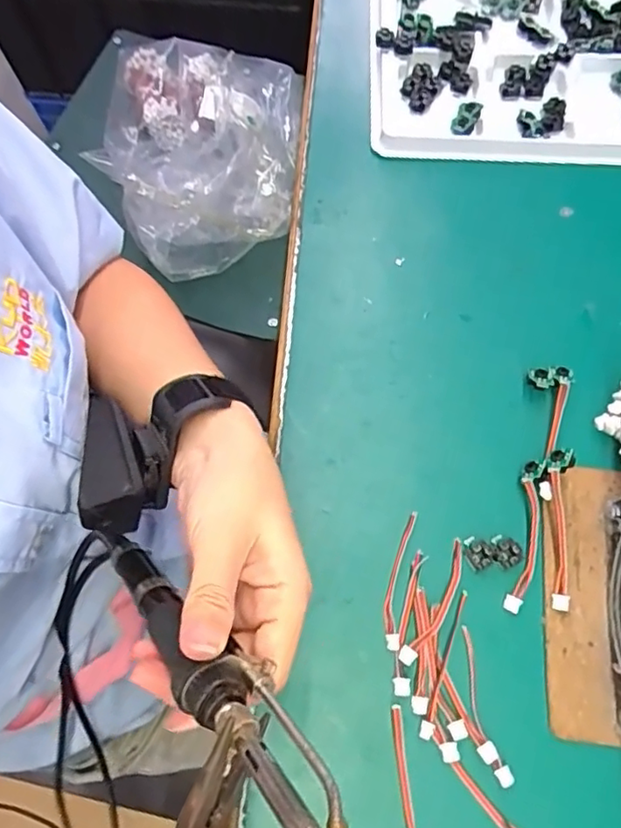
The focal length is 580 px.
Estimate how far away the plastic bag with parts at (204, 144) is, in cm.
71.0
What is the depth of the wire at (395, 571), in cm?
32.5
